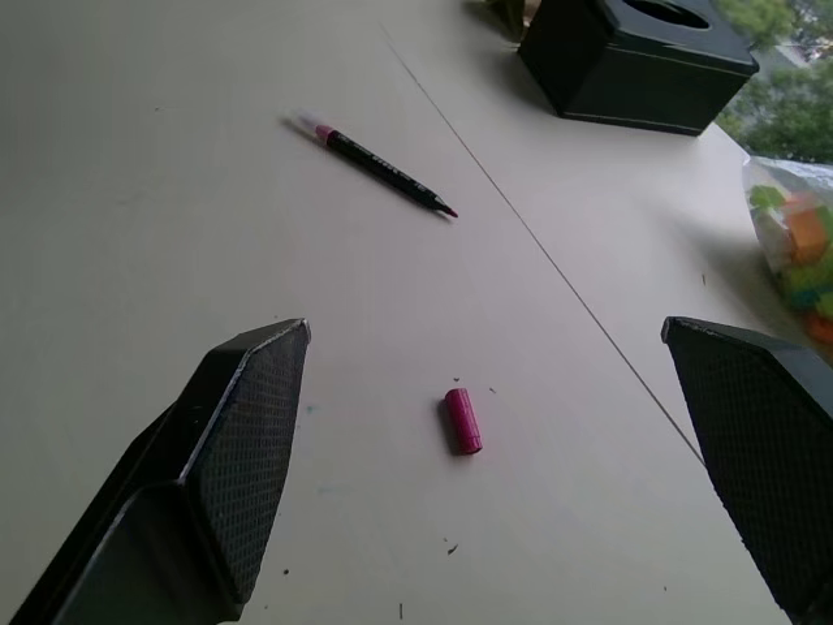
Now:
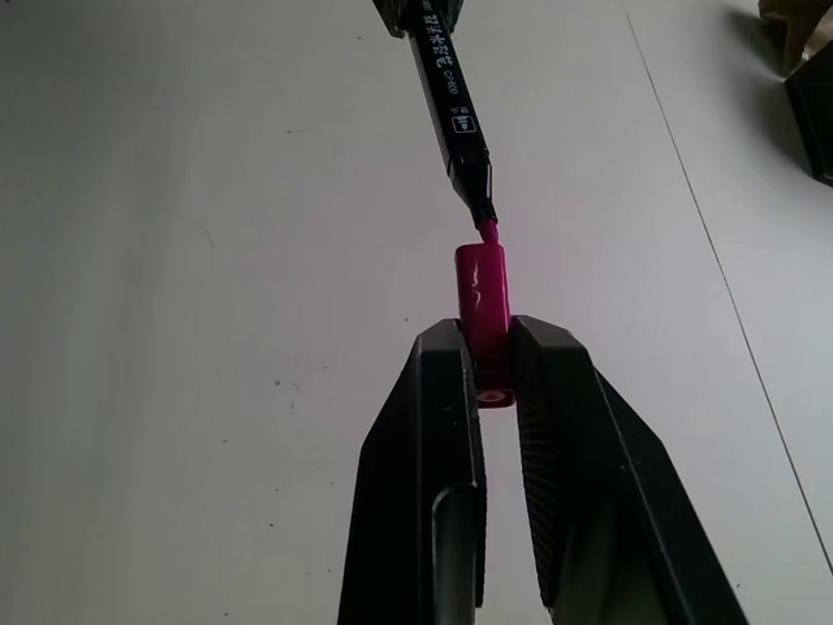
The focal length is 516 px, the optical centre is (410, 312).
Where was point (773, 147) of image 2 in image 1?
[521, 100]
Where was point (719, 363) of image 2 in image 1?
[520, 273]
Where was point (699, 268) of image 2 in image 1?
[487, 208]
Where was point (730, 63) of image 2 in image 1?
[472, 42]
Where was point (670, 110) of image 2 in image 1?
[434, 91]
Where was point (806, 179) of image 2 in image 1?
[551, 118]
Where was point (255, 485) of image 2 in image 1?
hidden
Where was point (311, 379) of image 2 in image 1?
hidden
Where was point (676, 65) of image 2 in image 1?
[429, 54]
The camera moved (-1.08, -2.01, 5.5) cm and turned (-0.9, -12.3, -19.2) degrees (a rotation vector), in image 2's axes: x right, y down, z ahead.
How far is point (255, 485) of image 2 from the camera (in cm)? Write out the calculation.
In image 1: hidden, so can't triangulate
Depth by eye: about 18.8 cm
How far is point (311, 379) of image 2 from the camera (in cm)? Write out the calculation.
In image 1: hidden, so can't triangulate
Depth by eye: about 21.1 cm
